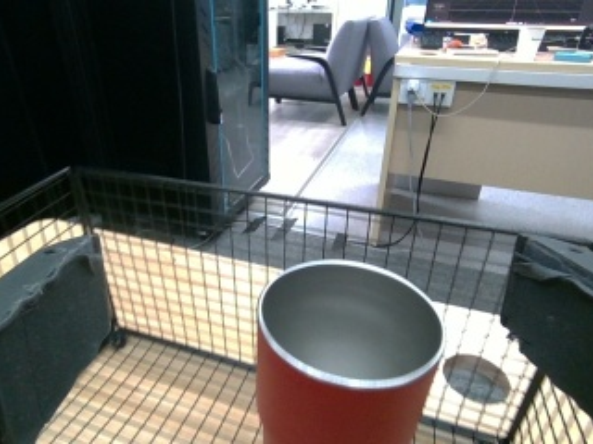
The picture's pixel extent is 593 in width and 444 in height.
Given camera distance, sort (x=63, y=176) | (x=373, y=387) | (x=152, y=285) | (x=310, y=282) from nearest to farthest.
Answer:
(x=373, y=387), (x=310, y=282), (x=63, y=176), (x=152, y=285)

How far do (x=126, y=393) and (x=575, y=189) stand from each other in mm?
1523

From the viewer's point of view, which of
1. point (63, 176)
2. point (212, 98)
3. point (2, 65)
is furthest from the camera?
point (212, 98)

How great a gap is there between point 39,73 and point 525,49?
1525 mm

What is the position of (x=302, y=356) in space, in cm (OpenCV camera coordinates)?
(0.3, 7.5, 22.7)

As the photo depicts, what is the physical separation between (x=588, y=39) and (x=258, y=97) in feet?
4.179

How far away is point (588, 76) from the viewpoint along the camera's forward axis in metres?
1.206

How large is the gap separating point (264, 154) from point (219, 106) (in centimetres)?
64.2

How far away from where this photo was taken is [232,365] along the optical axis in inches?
13.08

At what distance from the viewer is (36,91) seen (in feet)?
3.894

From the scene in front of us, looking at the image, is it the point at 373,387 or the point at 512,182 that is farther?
the point at 512,182

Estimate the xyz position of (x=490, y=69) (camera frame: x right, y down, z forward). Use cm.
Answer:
(59.0, -46.8, 126.8)

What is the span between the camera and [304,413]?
16.3cm

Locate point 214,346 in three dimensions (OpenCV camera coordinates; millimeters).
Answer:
(-73, 110, 351)

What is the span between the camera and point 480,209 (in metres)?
1.979

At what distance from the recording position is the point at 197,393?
0.308m

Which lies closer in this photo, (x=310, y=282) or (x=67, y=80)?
(x=310, y=282)

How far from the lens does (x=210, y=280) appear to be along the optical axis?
43.7cm

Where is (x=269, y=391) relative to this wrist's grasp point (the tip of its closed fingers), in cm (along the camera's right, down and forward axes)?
(-1.3, 6.8, 6.3)

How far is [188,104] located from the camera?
1.302m

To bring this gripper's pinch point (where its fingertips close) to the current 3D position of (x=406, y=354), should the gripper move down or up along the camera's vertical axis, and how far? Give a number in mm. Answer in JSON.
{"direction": "down", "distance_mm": 61}

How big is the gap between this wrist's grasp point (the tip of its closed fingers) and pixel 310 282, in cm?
11.2

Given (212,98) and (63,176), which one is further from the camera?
(212,98)

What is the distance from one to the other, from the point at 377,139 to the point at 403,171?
136.1 cm

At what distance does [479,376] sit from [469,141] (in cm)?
120.7

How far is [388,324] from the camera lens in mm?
219

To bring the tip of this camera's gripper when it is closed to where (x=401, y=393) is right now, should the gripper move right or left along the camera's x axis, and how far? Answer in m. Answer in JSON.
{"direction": "right", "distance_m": 0.038}
